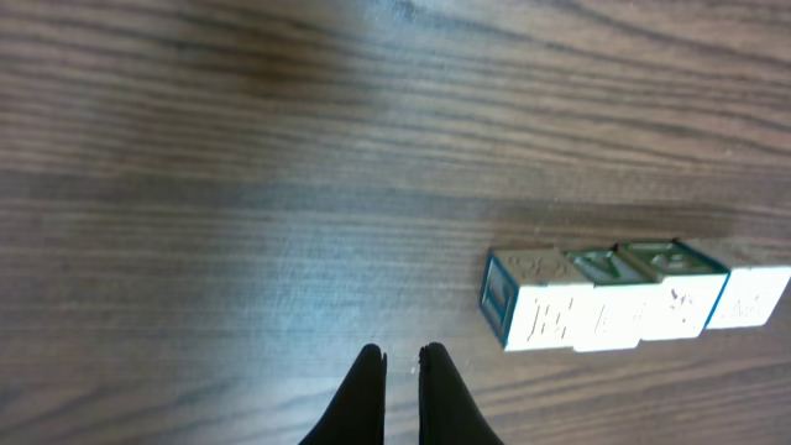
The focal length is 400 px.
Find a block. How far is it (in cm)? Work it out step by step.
Position in the image: (759, 277)
Edges: (734, 242), (734, 326)
Size in pixels = 326 - 242 = 84 px
Actual size: about 3.6 cm
Distance from the camera = focal length * actual size / size in pixels = 400 * 3.6 / 84 = 17.1 cm
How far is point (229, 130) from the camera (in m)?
0.132
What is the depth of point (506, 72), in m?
0.140
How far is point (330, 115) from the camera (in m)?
0.136
